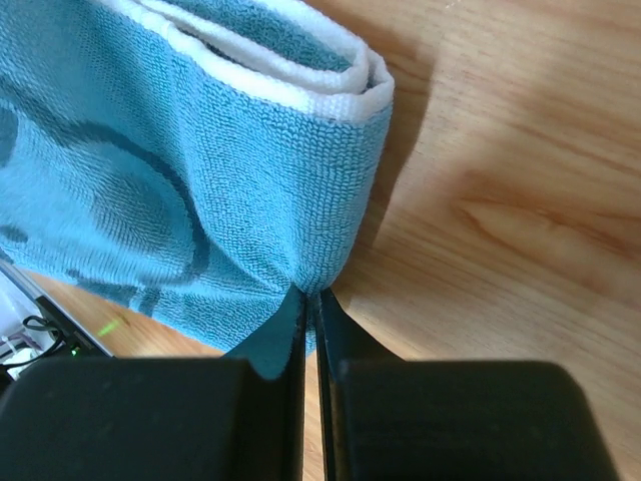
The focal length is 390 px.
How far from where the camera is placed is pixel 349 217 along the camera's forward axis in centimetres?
10.7

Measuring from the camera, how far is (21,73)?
0.124 m

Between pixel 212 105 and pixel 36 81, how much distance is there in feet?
0.231

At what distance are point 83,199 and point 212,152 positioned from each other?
64 mm

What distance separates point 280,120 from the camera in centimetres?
9.1

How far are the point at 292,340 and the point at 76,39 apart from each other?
0.118 meters

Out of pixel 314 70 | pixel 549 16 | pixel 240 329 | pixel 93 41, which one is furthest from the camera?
pixel 240 329

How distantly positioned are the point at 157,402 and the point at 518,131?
0.085 m

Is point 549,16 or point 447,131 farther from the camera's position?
point 447,131

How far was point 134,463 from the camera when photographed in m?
0.029

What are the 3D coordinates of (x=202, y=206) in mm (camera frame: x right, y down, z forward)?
(-39, -11, 133)

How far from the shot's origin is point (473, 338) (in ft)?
0.388

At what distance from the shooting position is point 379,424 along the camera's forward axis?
0.031m

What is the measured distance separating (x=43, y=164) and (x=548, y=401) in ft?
0.561

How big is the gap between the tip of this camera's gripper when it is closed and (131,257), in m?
0.073

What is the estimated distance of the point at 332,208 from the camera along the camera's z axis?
0.104m

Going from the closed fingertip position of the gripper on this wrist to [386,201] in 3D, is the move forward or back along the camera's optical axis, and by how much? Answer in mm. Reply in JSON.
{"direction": "back", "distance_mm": 37}

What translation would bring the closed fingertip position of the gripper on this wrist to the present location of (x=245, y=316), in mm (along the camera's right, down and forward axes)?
(-27, 10, 5)

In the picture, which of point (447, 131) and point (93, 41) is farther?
point (93, 41)

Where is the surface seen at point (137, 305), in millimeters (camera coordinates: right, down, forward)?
(-78, 29, 170)

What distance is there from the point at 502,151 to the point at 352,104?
36 mm

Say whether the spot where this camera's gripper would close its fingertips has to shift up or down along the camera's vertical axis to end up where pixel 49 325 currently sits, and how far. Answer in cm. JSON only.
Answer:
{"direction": "down", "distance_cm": 8.6}

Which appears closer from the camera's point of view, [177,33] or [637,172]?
[637,172]

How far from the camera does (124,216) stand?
144mm

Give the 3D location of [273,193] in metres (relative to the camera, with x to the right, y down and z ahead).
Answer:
(-0.012, -0.013, 0.110)

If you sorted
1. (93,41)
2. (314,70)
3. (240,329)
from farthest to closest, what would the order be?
(240,329)
(93,41)
(314,70)

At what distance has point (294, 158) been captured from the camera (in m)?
0.095
